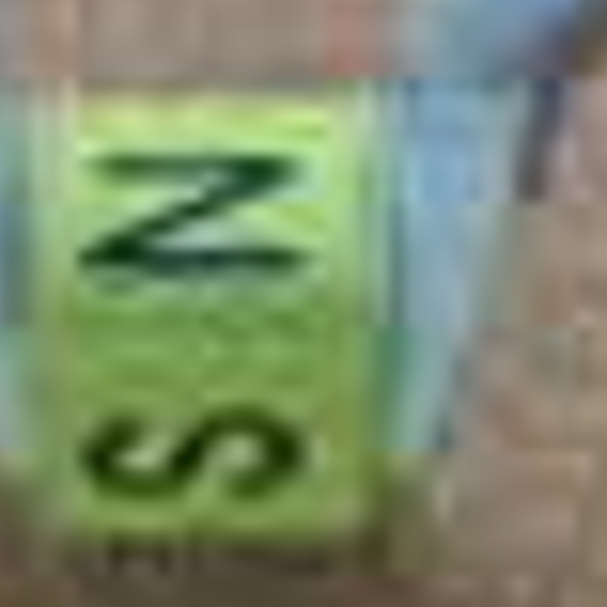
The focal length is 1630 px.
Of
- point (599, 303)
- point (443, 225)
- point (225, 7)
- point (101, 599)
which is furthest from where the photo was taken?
point (225, 7)

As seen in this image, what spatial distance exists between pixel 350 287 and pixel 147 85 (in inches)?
3.00

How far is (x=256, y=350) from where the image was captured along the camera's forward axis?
0.561 feet

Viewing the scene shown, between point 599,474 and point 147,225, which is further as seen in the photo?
point 599,474

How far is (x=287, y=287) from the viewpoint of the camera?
0.173 meters

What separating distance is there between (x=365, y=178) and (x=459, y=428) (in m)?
0.040

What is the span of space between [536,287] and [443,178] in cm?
6.1

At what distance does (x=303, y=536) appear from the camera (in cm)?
19.5

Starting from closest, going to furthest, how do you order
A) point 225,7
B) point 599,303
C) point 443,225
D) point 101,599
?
1. point 443,225
2. point 101,599
3. point 599,303
4. point 225,7

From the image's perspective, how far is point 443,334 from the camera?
0.599 feet

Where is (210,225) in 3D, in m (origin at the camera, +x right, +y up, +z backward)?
(-0.010, 0.008, -0.177)

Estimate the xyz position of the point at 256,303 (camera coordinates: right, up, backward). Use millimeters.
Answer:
(-5, 0, -172)

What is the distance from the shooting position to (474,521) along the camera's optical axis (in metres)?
0.197

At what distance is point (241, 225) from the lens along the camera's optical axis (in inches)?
6.95

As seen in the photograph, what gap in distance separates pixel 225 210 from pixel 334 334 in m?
0.019

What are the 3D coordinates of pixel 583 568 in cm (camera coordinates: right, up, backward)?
(3.3, -3.1, -19.4)

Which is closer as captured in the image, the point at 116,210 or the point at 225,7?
the point at 116,210

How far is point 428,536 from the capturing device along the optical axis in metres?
0.196

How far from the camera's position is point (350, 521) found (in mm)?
189

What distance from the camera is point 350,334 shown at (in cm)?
17.2

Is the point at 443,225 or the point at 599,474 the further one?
the point at 599,474

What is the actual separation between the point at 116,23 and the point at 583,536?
105 millimetres

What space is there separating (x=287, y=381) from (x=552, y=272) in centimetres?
5.8
